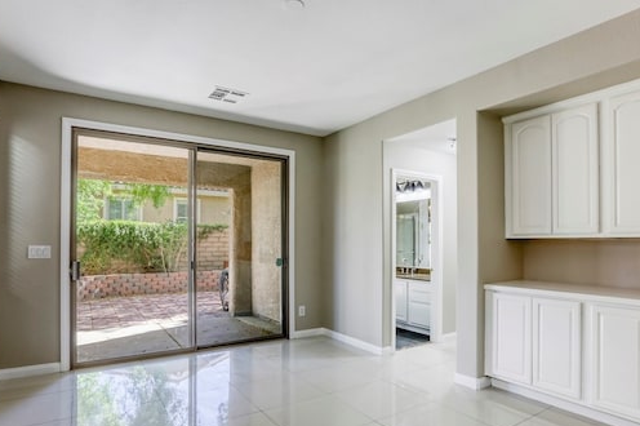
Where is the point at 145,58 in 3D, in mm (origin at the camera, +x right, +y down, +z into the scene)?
(-1382, -1216, 3247)

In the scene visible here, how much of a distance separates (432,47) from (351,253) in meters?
2.64

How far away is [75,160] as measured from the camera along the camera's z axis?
4055mm

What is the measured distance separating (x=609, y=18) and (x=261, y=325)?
4504 mm

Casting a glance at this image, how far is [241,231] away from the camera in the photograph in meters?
4.94

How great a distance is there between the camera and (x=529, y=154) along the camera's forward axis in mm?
3359

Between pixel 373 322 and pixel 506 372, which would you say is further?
pixel 373 322

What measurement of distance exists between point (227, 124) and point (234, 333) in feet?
8.34

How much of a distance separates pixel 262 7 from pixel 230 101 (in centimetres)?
175

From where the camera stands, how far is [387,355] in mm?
4363

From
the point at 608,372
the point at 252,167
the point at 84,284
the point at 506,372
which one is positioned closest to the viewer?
the point at 608,372

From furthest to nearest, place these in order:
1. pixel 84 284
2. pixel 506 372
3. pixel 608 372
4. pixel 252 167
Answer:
pixel 252 167
pixel 84 284
pixel 506 372
pixel 608 372

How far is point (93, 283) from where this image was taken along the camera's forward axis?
408cm

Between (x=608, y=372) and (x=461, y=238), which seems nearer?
(x=608, y=372)

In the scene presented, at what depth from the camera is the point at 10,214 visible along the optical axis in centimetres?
370

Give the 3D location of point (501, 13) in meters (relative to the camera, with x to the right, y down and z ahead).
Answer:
(1.15, -1.26, 2.54)

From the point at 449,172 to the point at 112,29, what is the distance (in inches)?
158

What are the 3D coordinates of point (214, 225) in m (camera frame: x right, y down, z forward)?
(-1.24, 0.15, 4.72)

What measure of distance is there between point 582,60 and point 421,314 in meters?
3.67

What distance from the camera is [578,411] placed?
9.08 ft

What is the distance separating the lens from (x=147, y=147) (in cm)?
445

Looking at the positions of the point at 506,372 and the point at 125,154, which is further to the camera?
the point at 125,154

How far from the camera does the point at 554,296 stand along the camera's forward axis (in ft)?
9.56
